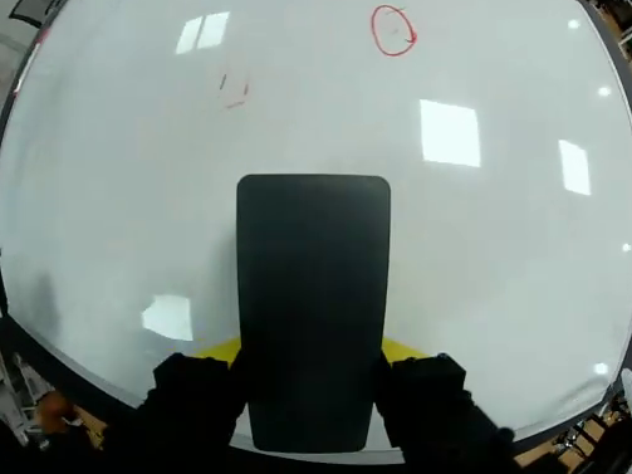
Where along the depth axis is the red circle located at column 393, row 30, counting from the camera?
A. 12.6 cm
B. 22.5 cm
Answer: A
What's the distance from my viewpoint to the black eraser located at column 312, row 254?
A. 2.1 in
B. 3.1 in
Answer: B
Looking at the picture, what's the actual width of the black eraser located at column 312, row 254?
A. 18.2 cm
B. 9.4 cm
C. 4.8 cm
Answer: C
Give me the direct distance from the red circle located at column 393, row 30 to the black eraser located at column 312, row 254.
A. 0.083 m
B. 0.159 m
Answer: B
